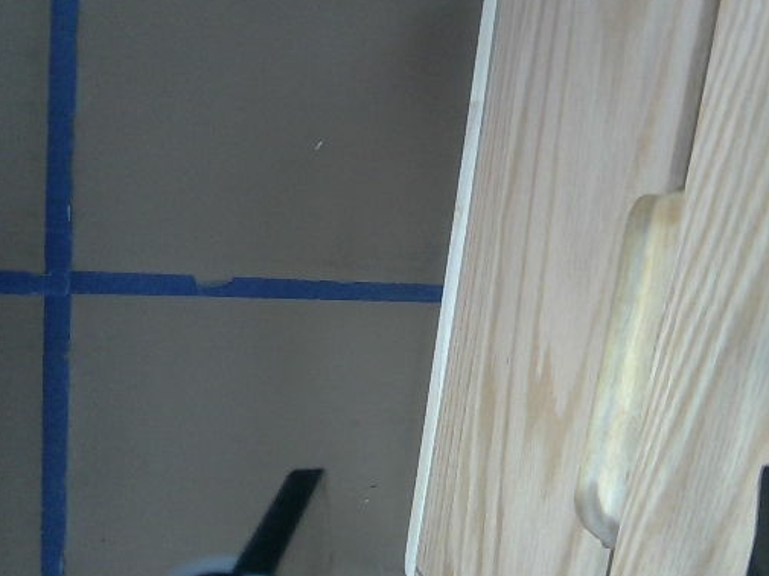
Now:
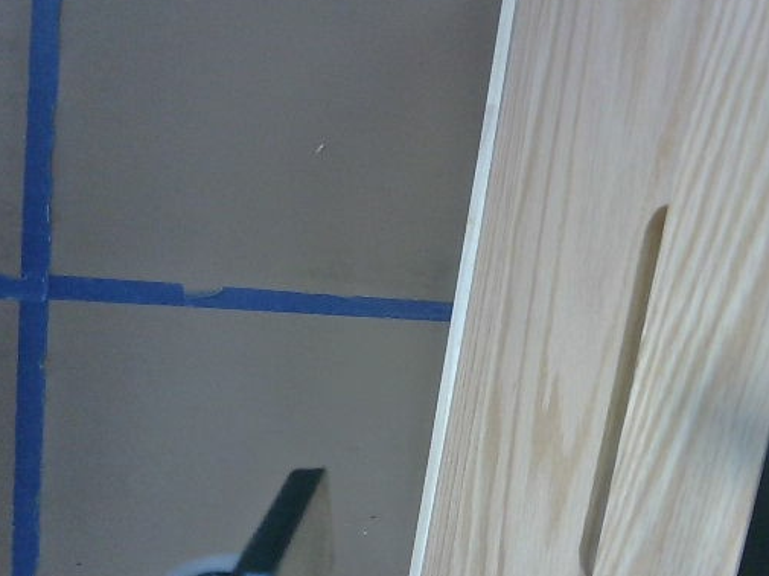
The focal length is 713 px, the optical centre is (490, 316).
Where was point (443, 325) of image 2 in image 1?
[435, 306]
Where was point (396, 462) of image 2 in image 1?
[394, 434]
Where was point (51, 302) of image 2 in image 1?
[73, 296]
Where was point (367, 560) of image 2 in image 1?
[370, 526]
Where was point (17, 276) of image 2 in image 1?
[41, 273]
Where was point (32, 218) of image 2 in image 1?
[54, 217]
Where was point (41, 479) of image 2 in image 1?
[68, 462]
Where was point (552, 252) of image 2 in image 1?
[539, 237]
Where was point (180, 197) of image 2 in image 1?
[191, 194]
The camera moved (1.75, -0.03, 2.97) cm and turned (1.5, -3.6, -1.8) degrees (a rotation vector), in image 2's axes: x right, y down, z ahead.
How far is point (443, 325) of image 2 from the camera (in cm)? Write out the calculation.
Match in image 1: (435, 306)
Lens distortion: small
Corrected for the turn = (435, 306) rotated by (-1.5, 3.6, 1.8) degrees = (480, 324)
Shift in x = 480 - 443 = 37 px
Pixels from centre = 480 - 490 = -10 px
Depth = (focal length * move right - pixels from centre * move ahead) / shift = (713 * 1.75 - (-10) * 2.97) / 37 = (1247.75 - (-29.7)) / 37 = 1277.45 / 37 = 34.5 cm
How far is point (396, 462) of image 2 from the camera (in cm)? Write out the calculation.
Match in image 1: (394, 434)
Lens distortion: small
Corrected for the turn = (394, 434) rotated by (-1.5, 3.6, 1.8) degrees = (435, 450)
Shift in x = 435 - 396 = 39 px
Pixels from centre = 435 - 490 = -55 px
Depth = (focal length * move right - pixels from centre * move ahead) / shift = (713 * 1.75 - (-55) * 2.97) / 39 = (1247.75 - (-163.35)) / 39 = 1411.1 / 39 = 36.2 cm
